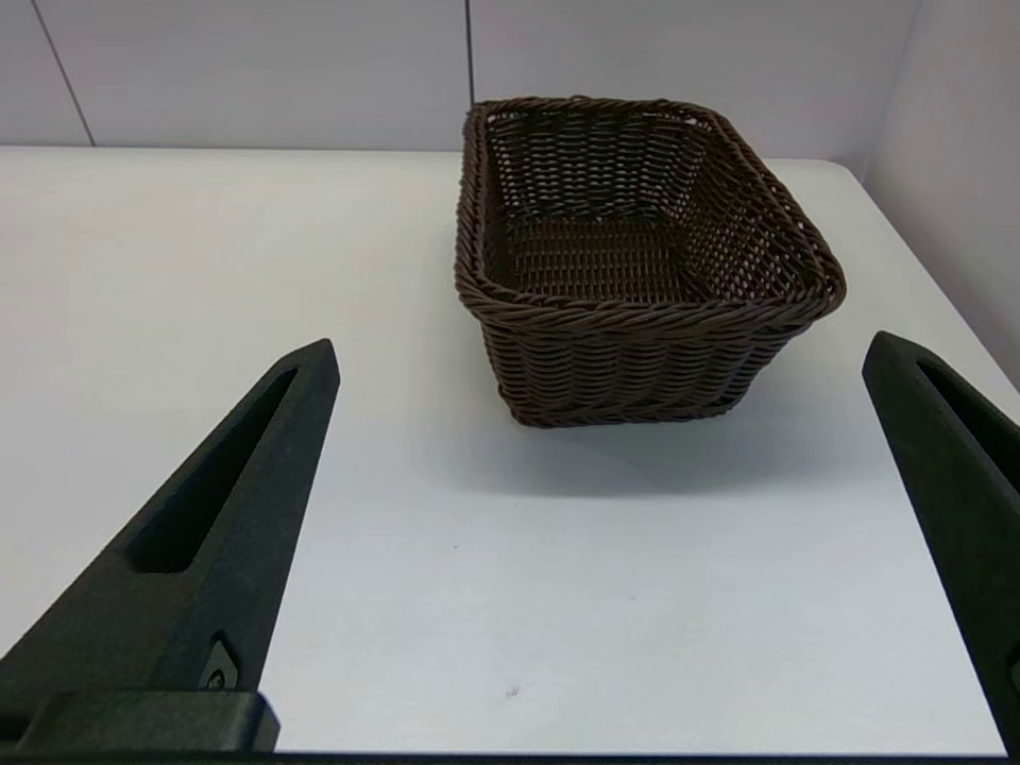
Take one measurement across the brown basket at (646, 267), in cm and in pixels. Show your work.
True size ≈ 19.4 cm
Opposite edges: (456, 261), (835, 261)
Size in the image = 835 − 456 = 379 px
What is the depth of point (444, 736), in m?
0.26
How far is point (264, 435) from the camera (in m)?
0.10
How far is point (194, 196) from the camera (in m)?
0.63
